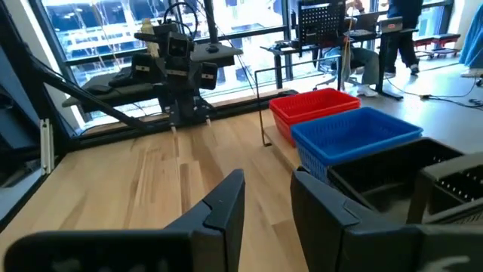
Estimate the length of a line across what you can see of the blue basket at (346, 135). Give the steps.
Actual size ≈ 16.2 cm
Opposite edges: (300, 157), (402, 120)
Size in the image = sqrt((402 - 300)^2 + (157 - 120)^2) = 109 px
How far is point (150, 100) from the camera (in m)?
1.087
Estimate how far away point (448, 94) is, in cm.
294.8
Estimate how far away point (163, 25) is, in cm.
58.4
